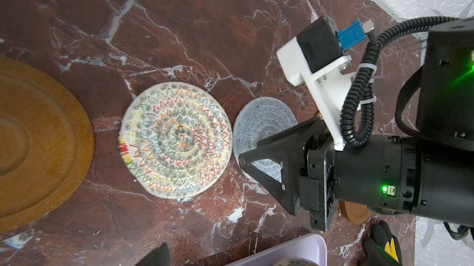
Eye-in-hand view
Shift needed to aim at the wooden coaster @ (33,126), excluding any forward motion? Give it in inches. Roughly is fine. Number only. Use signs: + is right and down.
[-6, -1]
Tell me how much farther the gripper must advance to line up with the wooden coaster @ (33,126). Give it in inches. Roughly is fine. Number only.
3
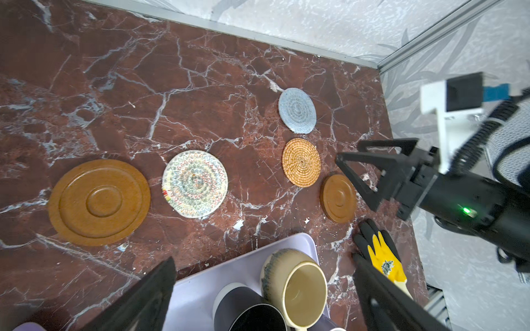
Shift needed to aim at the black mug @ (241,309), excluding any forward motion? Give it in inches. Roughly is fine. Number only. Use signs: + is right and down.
[-1, 6]
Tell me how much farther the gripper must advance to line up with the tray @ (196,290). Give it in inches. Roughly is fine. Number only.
5
